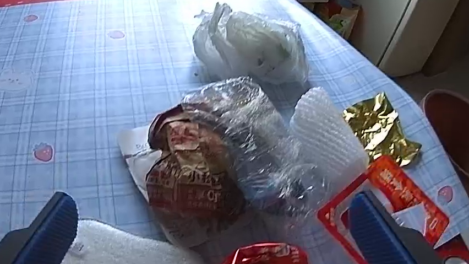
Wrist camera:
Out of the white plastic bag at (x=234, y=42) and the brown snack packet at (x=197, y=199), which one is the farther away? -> The white plastic bag, it's more distant.
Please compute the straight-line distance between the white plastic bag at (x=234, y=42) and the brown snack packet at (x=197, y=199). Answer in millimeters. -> roughly 246 millimeters
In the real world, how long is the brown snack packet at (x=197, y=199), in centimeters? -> close to 14.0 centimeters
